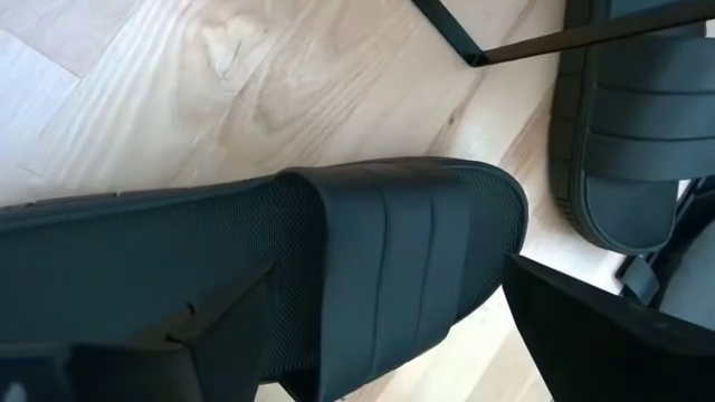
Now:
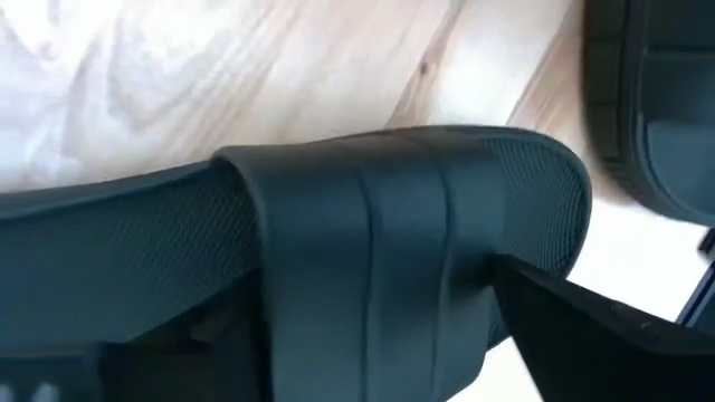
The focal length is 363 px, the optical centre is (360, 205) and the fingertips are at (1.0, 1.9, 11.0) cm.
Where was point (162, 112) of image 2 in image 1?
[286, 124]
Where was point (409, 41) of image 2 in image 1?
[444, 103]
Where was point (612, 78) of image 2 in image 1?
[567, 144]
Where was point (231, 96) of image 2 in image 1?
[330, 120]
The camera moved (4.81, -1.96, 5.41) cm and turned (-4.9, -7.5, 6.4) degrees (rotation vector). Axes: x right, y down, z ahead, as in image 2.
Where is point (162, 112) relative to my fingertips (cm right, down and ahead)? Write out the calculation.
Match in image 1: (286, 124)
Lens distortion: small
With the camera's turn undone = (286, 124) rotated by (4.9, 7.5, -6.4) degrees = (323, 99)
Shift in x = 323 - 162 = 161 px
Pixels from centre = 323 - 360 = -37 px
Depth = (focal length * move right - pixels from centre * move ahead) / shift = (363 * 4.81 - (-37) * 5.41) / 161 = (1746.03 - (-200.17)) / 161 = 1946.2 / 161 = 12.1 cm
Right of the camera = (x - centre x) * depth / focal length = (162 - 360) * 12.1 / 363 = -6.6 cm
Down from the camera = (y - centre y) * depth / focal length = (112 - 205) * 12.1 / 363 = -3.1 cm
From the fingertips = (right, down, depth) - fingertips = (-6.6, -3.1, 12.1) - (1.0, 1.9, 11.0) = (-7.6, -5.0, 1.1) cm
Between the fingers? no
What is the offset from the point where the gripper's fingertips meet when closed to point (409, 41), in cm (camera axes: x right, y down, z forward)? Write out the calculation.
Match in image 1: (444, 103)
Lens distortion: small
With the camera's turn undone = (444, 103) rotated by (4.9, 7.5, -6.4) degrees = (484, 52)
Shift in x = 484 - 409 = 75 px
Pixels from centre = 484 - 360 = 124 px
Depth = (focal length * move right - pixels from centre * move ahead) / shift = (363 * 4.81 - 124 * 5.41) / 75 = (1746.03 - 670.84) / 75 = 1075.19 / 75 = 14.3 cm
Right of the camera = (x - centre x) * depth / focal length = (409 - 360) * 14.3 / 363 = 1.9 cm
Down from the camera = (y - centre y) * depth / focal length = (41 - 205) * 14.3 / 363 = -6.5 cm
From the fingertips = (right, down, depth) - fingertips = (1.9, -6.5, 14.3) - (1.0, 1.9, 11.0) = (0.9, -8.4, 3.3) cm
Between the fingers? no
